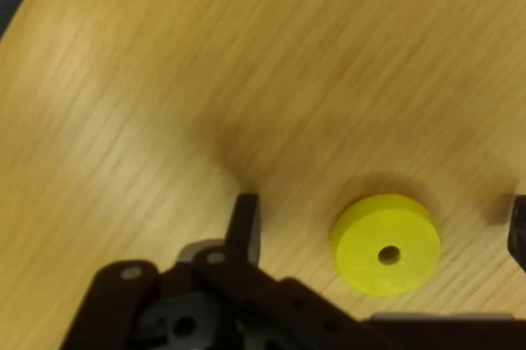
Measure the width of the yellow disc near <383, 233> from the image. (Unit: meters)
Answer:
0.034 metres
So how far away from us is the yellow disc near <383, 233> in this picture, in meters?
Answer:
0.155 metres
